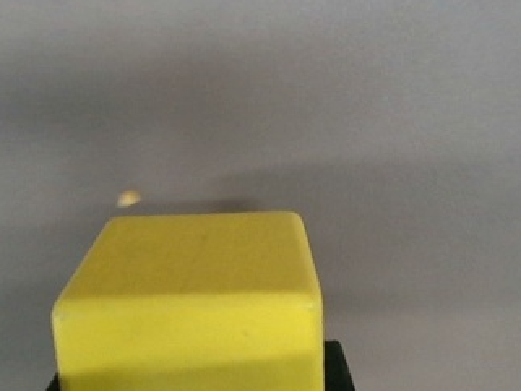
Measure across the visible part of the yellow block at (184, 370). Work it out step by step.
True span ≈ 5.0 cm
Opposite edges: (60, 374), (322, 366)
Apparent span = √((322 − 60)² + (374 − 366)²) = 262 px
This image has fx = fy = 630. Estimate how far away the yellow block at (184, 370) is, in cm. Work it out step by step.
Distance = focal length × true span ÷ apparent span = 630 × 5.0 ÷ 262 = 12.0 cm
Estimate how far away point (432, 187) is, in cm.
17.7
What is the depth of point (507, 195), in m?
0.178
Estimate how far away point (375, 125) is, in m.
0.173
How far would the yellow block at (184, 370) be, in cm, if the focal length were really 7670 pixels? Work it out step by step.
Distance = focal length × true span ÷ apparent span = 7670 × 5.0 ÷ 262 = 146.4 cm
